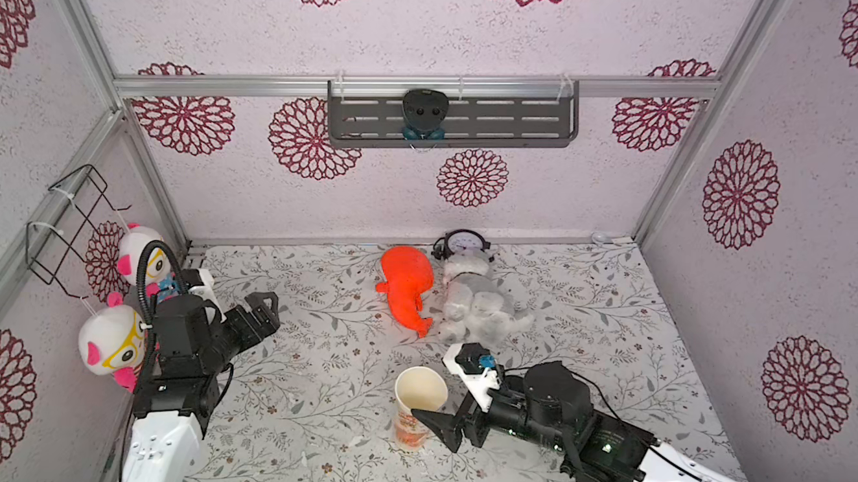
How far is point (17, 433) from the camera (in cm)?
73.2
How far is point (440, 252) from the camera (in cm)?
120.1
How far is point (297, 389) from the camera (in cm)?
98.0
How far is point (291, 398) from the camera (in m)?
0.96
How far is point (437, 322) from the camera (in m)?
1.08
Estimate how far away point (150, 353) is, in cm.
59.6
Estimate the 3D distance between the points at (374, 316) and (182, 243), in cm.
55.6
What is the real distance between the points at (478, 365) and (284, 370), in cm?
53.6
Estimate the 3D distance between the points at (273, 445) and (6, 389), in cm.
42.2
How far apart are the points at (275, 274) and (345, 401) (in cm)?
38.7
